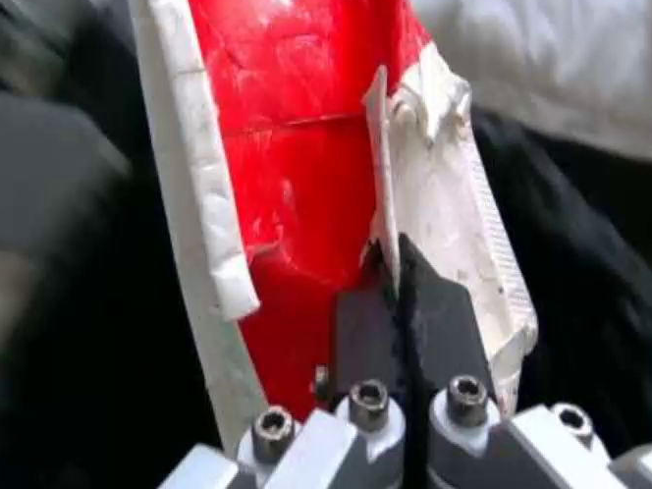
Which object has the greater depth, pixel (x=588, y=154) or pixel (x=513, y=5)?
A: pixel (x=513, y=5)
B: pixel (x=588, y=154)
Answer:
B
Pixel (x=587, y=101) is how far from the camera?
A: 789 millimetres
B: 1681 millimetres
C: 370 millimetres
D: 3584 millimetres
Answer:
A
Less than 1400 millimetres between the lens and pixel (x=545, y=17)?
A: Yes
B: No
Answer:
A
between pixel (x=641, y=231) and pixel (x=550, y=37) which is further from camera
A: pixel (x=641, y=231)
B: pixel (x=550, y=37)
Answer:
A
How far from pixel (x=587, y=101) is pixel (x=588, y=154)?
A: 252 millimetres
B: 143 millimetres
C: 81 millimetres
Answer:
B
